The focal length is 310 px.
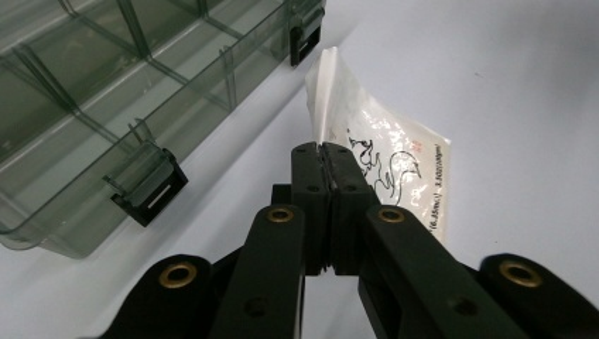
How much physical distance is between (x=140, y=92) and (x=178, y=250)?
91 millimetres

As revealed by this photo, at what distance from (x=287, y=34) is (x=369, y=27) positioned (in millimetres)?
75

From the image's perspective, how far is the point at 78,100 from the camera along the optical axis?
15.3cm

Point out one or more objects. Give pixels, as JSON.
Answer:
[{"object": "small plastic bag", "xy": [382, 151]}]

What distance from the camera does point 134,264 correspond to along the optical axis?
12.4 centimetres

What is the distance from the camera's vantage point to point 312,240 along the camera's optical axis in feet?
0.270

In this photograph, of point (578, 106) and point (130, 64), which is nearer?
point (130, 64)

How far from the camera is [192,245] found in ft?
0.428

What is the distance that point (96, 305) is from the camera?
0.381 feet

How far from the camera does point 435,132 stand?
0.172 meters

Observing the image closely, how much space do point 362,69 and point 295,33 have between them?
2.00 inches

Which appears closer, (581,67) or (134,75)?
(134,75)

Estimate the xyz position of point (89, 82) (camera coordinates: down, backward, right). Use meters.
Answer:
(-0.044, -0.153, -0.106)

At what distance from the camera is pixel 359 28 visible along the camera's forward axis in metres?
0.210

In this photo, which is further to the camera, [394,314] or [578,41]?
[578,41]

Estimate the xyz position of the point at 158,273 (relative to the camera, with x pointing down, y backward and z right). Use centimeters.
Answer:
(2.1, -6.1, -2.8)

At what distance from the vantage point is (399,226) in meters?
0.070

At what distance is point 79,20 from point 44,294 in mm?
114
